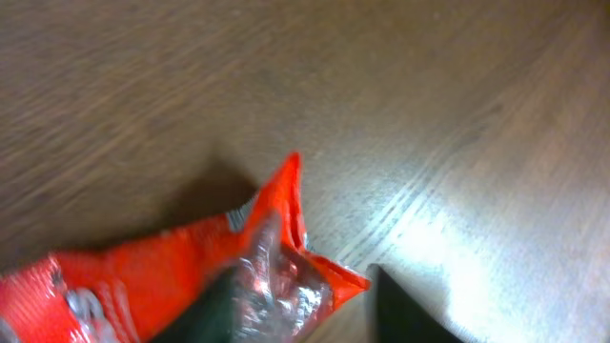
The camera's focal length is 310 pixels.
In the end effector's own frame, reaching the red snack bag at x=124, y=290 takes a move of 8 centimetres left, 3 centimetres down and 3 centimetres forward.
